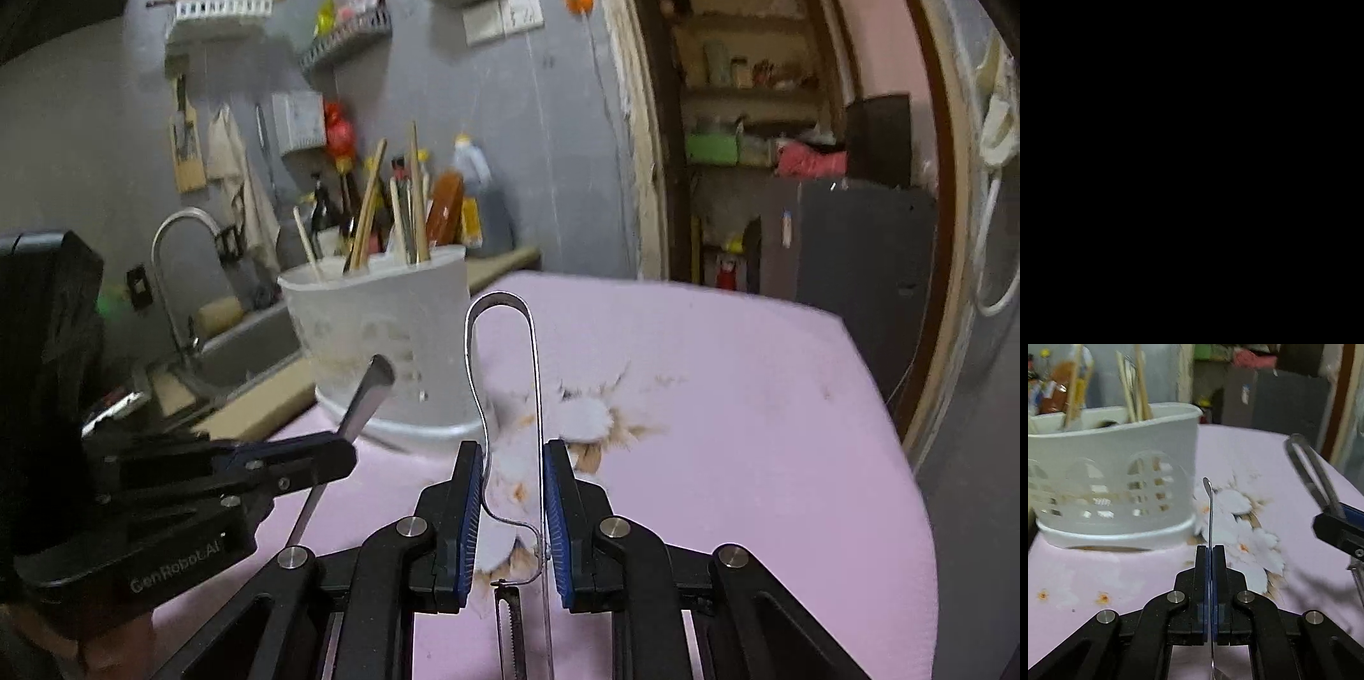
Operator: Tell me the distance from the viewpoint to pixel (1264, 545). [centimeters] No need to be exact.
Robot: 23
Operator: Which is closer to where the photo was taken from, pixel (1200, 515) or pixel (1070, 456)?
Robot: pixel (1070, 456)
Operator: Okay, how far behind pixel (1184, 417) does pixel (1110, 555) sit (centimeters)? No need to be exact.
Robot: 6
